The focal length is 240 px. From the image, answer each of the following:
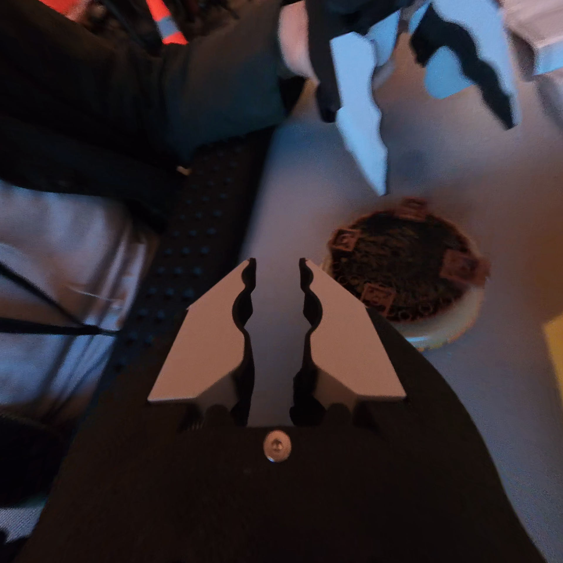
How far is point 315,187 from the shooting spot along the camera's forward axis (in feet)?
0.769

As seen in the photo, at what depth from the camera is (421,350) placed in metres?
0.145

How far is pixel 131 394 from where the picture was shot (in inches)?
2.52

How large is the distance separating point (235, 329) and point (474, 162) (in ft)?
0.747

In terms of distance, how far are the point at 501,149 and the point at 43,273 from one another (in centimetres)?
40.0

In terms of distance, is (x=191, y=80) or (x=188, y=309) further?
(x=191, y=80)

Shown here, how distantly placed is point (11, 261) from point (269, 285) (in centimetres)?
21.6

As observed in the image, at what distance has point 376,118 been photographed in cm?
15.5

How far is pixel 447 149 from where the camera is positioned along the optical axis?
20.1 centimetres

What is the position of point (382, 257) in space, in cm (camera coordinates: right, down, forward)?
(6.2, -1.5, 14.5)

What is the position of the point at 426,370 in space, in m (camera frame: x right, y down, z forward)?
(0.043, 0.026, 0.070)

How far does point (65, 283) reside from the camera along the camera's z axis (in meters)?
0.227

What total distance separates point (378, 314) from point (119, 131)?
1.082 feet

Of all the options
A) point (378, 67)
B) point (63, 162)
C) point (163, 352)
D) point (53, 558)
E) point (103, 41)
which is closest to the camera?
point (53, 558)

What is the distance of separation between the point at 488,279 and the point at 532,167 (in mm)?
96

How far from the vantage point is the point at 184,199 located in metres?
0.262

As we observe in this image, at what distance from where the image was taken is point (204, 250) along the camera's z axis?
0.220 metres

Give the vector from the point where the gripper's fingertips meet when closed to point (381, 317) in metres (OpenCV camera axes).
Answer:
(0.039, 0.027, -0.064)

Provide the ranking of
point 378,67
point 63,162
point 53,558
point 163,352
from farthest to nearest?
point 63,162 > point 378,67 > point 163,352 > point 53,558

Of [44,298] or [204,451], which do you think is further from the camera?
[44,298]

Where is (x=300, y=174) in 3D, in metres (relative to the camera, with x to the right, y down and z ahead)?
(0.021, -0.113, 0.248)

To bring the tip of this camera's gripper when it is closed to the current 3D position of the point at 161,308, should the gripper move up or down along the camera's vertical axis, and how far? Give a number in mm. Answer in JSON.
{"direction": "down", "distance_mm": 37}

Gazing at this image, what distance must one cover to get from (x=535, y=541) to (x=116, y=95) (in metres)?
0.444

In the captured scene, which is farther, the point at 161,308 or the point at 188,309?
the point at 161,308

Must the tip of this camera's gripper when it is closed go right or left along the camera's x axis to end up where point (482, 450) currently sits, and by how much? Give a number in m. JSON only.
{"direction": "right", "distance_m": 0.047}

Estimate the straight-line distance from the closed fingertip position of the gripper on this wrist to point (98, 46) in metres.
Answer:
0.300

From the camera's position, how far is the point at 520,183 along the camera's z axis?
0.554 ft
